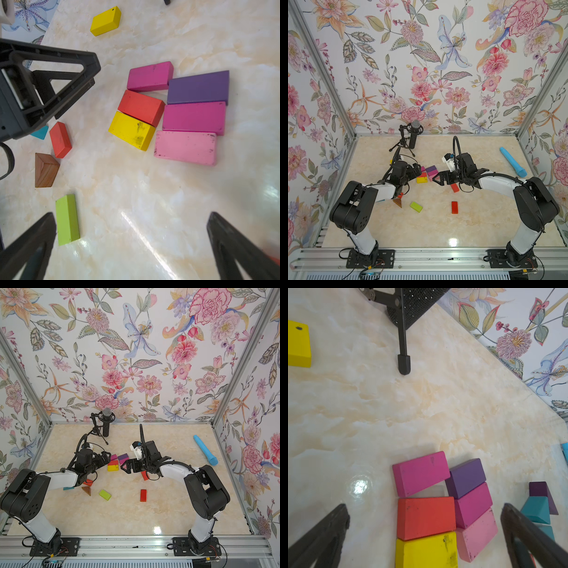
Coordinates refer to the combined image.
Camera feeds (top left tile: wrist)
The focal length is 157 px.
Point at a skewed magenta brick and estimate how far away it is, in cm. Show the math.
Location: (150, 75)
Edge pixels: (128, 79), (173, 75)
Size in pixels = sqrt((173 - 128)**2 + (79 - 75)**2) = 45 px
True size ~ 6.2 cm
Distance from the camera = focal length * true size / size in pixels = 157 * 6.2 / 45 = 21.6 cm
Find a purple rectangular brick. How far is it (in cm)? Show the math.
Location: (198, 87)
Edge pixels: (198, 75), (198, 102)
Size in pixels = 102 - 75 = 27 px
True size ~ 2.9 cm
Distance from the camera = focal length * true size / size in pixels = 157 * 2.9 / 27 = 16.9 cm
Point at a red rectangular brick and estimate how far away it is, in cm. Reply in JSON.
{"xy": [141, 107], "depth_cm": 19.9}
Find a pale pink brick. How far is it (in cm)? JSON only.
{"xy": [185, 147], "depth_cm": 15.8}
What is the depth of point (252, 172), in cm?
13.7
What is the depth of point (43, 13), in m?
0.512
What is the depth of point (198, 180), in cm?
15.9
